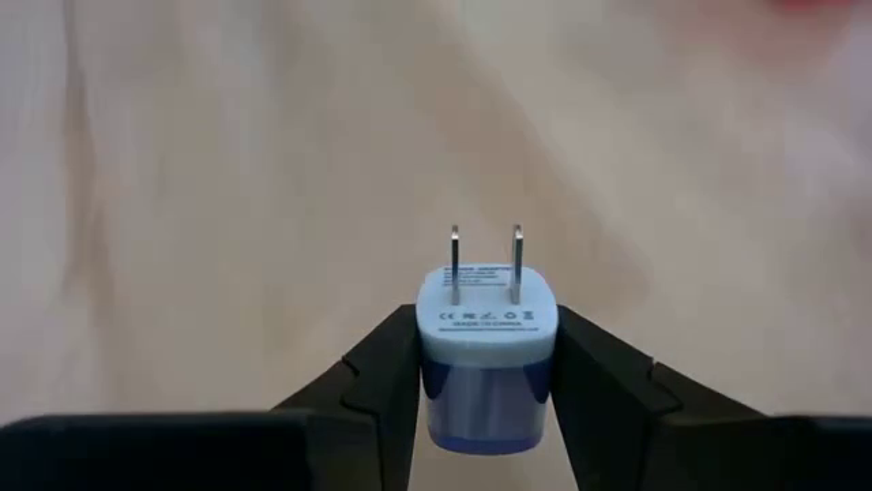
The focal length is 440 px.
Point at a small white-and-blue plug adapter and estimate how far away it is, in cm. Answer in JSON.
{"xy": [487, 356], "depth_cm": 8.3}
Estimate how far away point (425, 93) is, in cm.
22.5
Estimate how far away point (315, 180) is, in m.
0.191
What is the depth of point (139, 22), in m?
0.244
